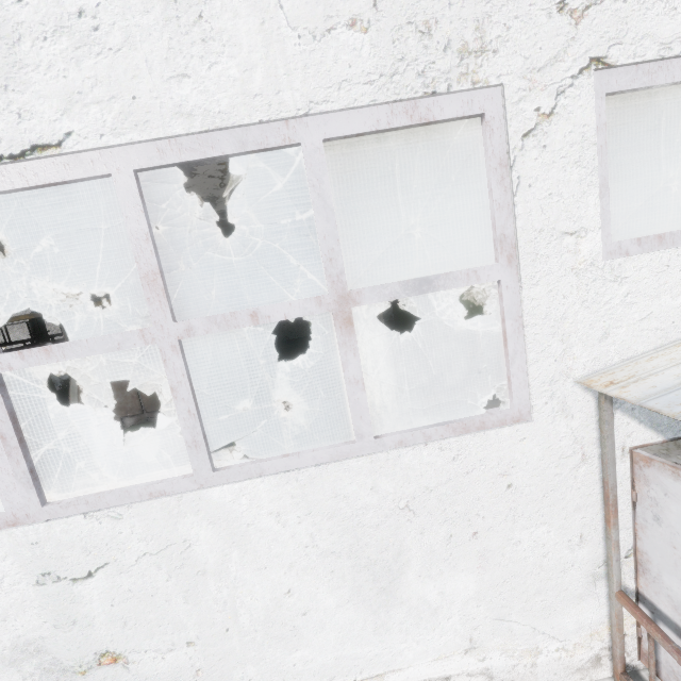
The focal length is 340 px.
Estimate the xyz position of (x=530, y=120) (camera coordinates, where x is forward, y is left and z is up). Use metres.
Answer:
(2.39, -1.34, 1.55)

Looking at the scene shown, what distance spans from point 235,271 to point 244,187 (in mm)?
11301

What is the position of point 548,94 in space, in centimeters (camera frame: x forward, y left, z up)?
(238, -145, 172)

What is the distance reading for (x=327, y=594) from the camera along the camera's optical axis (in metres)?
2.86

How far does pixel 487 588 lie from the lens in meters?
2.97

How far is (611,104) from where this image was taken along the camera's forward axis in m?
6.85

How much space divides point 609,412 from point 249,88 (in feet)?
11.5

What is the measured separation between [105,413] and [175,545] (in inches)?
314

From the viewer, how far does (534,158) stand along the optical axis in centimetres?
244

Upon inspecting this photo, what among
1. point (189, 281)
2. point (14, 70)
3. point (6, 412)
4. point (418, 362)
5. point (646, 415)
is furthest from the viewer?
point (189, 281)

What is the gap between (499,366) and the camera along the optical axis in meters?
9.74

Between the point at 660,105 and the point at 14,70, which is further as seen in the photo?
the point at 660,105

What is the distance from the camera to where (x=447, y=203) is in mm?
15258

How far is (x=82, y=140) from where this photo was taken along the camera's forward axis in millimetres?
2205

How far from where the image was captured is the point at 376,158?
8727 mm

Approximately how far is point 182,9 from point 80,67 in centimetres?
74

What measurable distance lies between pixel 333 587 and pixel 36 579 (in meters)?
2.32

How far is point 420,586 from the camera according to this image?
9.56 ft

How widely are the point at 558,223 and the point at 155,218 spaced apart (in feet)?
37.0

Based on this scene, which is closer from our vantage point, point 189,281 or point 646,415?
point 646,415

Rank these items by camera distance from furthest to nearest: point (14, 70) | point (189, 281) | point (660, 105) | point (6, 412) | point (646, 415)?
point (189, 281)
point (660, 105)
point (646, 415)
point (6, 412)
point (14, 70)

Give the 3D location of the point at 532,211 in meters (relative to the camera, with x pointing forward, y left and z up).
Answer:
(2.49, -1.41, 0.95)

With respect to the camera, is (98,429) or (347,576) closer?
(347,576)
